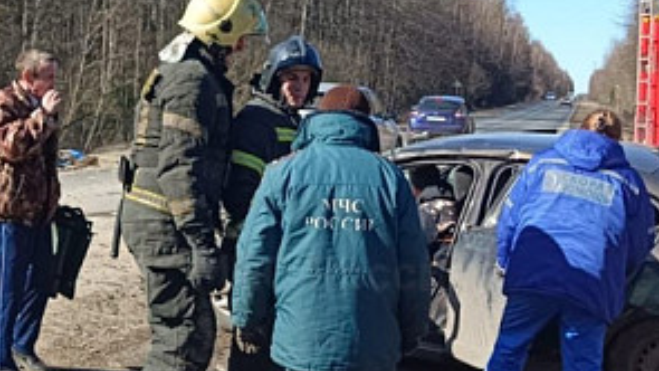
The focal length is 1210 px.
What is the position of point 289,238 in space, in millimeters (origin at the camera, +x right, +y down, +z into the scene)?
(-145, 186, 4330)

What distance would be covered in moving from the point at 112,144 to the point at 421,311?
32216 mm

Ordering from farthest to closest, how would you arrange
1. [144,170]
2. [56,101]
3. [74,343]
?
[74,343] > [56,101] > [144,170]

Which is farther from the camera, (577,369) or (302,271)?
(577,369)

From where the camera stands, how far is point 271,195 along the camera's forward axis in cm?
437

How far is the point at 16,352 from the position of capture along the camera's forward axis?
713cm

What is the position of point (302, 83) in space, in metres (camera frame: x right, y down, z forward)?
(-0.12, -0.45, 5.43)

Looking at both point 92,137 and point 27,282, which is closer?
point 27,282

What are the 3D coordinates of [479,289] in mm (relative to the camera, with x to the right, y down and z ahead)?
(783, 552, 6604)

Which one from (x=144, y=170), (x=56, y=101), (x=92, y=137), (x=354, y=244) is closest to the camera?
(x=354, y=244)

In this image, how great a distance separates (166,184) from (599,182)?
208cm

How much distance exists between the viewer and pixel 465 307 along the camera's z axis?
6.68 m

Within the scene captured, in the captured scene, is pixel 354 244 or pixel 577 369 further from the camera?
pixel 577 369

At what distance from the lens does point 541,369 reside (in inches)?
276

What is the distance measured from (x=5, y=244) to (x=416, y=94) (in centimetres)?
7444

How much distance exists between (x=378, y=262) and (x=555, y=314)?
1.74 metres

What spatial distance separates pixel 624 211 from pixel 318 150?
1.92 meters

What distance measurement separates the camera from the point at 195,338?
5.00m

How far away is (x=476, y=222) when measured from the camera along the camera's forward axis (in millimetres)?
6892

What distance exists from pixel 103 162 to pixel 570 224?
2084cm

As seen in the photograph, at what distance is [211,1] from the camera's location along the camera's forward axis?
516 cm

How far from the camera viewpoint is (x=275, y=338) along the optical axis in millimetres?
4389

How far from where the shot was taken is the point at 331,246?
4.28 m
